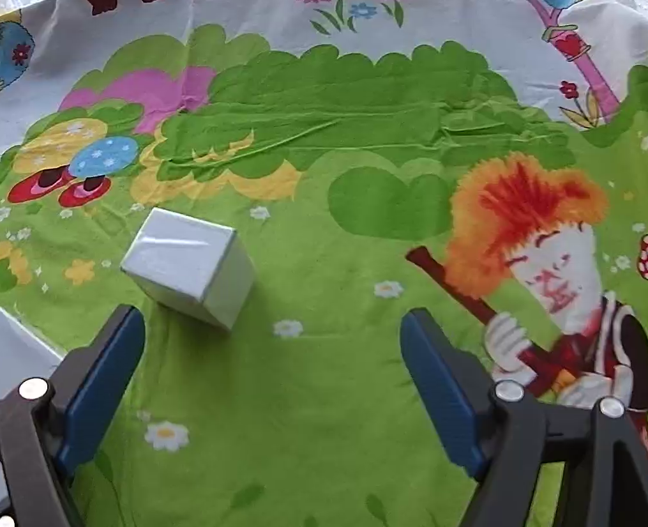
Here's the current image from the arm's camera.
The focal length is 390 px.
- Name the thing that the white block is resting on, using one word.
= cloth
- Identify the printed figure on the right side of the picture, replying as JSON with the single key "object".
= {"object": "cartoon character with orange hair"}
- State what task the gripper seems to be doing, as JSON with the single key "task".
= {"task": "reaching to pick up a white block"}
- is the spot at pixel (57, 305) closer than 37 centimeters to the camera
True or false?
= True.
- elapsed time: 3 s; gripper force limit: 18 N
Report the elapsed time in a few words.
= 3 seconds
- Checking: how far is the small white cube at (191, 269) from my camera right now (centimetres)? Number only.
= 14.6
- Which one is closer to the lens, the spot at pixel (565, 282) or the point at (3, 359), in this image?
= point at (3, 359)
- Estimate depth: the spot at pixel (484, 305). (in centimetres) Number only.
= 18.3
